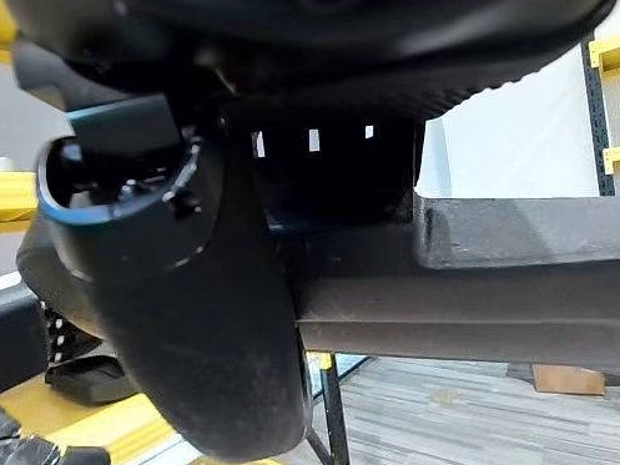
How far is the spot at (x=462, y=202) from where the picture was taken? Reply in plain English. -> It's roughly 3.6 inches from the lens.
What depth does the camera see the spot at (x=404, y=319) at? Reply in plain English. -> That's 3.4 inches.
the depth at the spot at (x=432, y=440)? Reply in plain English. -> I'd estimate 52.2 inches.
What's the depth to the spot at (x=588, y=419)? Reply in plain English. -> Approximately 51.4 inches.
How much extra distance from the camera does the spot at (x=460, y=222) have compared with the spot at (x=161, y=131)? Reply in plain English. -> The gap is 1.2 inches.
